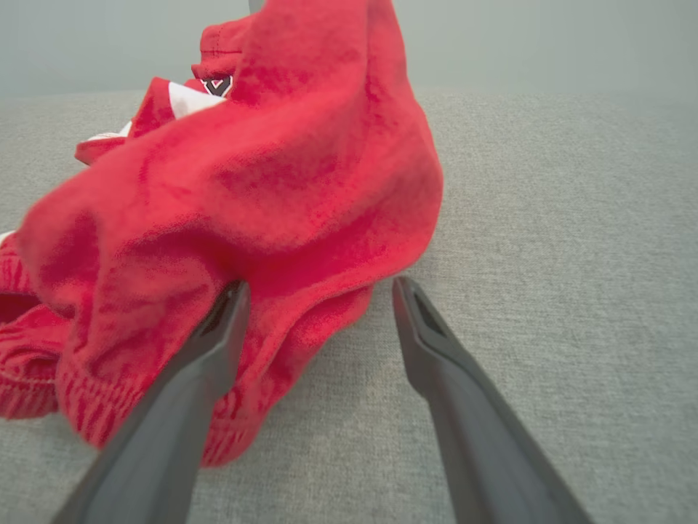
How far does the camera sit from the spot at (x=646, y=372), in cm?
The camera is 14.6 cm from the spot at (x=646, y=372).
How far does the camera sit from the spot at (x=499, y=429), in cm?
The camera is 6.5 cm from the spot at (x=499, y=429).
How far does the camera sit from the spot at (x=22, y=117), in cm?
The camera is 30.9 cm from the spot at (x=22, y=117).
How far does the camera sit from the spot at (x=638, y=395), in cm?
The camera is 14.0 cm from the spot at (x=638, y=395).
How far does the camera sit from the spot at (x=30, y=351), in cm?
The camera is 9.1 cm from the spot at (x=30, y=351).
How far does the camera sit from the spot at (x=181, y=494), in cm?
The camera is 6.0 cm from the spot at (x=181, y=494).
